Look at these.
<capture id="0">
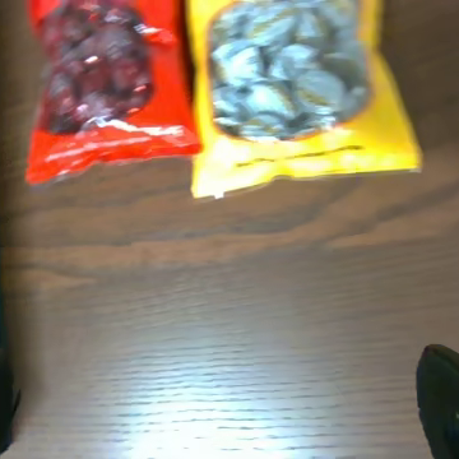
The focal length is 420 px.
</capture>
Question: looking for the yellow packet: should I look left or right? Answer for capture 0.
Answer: right

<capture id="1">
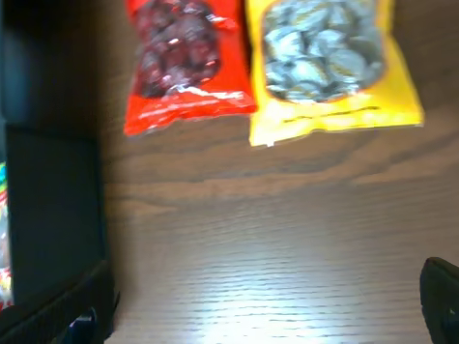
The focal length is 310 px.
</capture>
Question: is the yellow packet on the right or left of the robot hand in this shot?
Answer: right

